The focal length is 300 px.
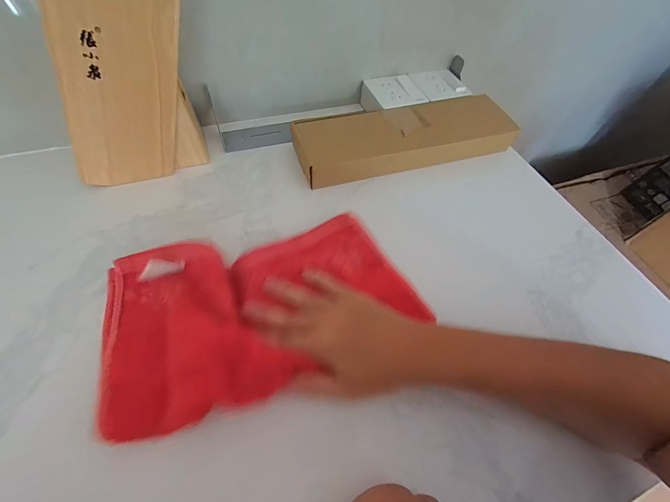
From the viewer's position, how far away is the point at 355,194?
416 mm

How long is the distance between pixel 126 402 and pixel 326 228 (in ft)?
0.807

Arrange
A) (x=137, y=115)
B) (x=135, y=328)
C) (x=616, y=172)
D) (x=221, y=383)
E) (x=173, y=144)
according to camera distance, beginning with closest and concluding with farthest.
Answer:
(x=221, y=383) → (x=135, y=328) → (x=137, y=115) → (x=173, y=144) → (x=616, y=172)

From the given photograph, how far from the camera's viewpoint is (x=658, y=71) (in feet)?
2.836

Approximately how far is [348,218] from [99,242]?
30.3 cm

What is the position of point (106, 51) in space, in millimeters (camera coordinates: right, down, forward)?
(-220, -192, 287)

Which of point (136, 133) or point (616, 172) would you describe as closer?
point (136, 133)

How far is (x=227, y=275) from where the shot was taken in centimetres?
30.4

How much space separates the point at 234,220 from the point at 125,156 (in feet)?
0.508

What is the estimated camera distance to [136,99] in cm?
32.8

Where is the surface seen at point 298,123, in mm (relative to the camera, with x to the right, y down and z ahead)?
(-53, -184, 430)

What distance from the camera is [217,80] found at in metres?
0.446

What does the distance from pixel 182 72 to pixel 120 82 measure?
12.5 cm

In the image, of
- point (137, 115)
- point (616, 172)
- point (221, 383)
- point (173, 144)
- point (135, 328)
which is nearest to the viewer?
point (221, 383)

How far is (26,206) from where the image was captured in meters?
0.386

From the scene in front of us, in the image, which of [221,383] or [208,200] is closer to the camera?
[221,383]

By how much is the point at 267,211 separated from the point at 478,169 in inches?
12.05

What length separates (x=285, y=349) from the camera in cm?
25.4

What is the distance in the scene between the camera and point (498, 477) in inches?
9.89

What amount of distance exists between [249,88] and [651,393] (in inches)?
23.14

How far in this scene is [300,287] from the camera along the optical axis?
30.7 centimetres

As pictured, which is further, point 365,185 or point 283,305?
point 365,185

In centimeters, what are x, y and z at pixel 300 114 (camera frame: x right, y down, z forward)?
(-6.0, -23.9, 52.2)
